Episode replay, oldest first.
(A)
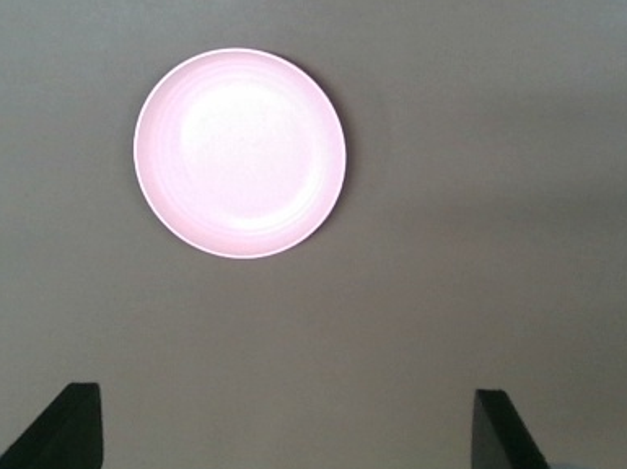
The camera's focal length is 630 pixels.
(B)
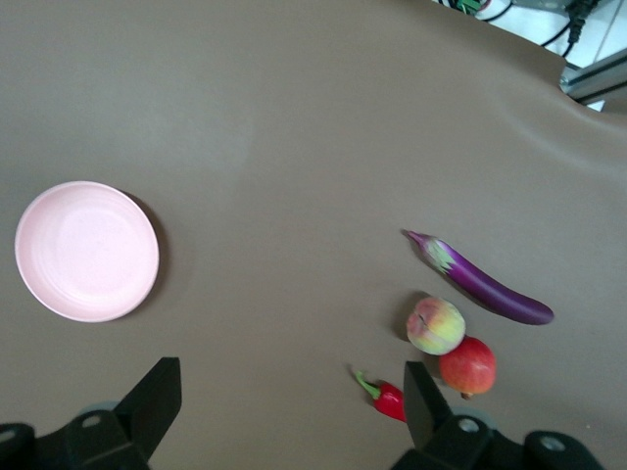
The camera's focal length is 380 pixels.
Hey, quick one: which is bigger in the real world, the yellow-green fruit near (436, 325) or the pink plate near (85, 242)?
The pink plate
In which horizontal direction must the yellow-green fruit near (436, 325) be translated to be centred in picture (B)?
Left
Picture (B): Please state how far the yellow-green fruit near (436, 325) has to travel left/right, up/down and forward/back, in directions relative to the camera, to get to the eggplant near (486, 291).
Right 8.4 cm, up 4.0 cm, forward 3.8 cm
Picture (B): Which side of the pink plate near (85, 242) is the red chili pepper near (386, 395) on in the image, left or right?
Right
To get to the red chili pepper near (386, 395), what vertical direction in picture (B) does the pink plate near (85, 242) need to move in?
Down
